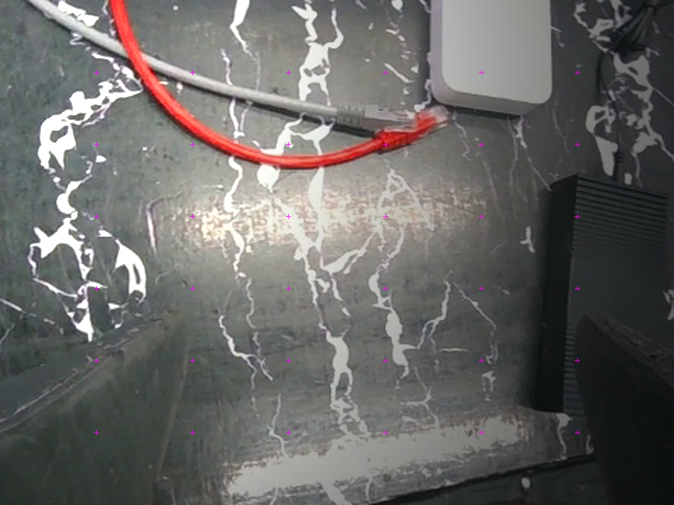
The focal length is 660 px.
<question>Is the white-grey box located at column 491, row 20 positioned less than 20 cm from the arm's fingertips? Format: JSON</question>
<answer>{"answer": false}</answer>
